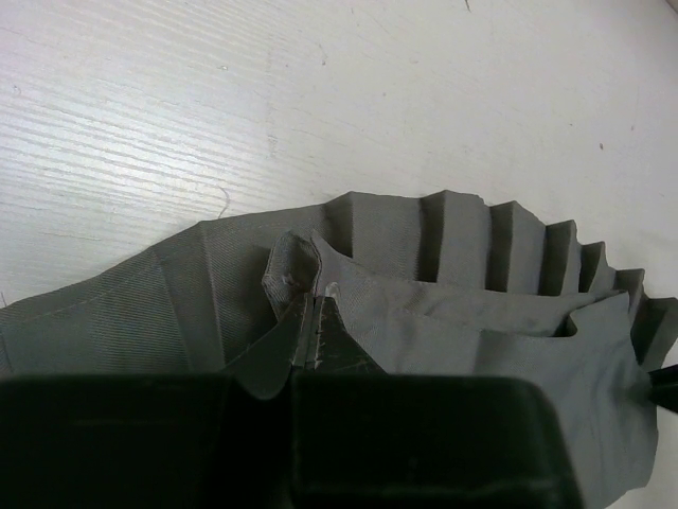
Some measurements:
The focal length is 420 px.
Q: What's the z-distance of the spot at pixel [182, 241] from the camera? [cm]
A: about 17.8 centimeters
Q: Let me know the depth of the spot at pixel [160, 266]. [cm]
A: about 17.1 centimeters
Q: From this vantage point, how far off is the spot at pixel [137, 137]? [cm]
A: about 17.6 centimeters
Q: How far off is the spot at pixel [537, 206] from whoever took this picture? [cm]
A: about 33.4 centimeters
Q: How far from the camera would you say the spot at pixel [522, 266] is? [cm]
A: about 30.0 centimeters
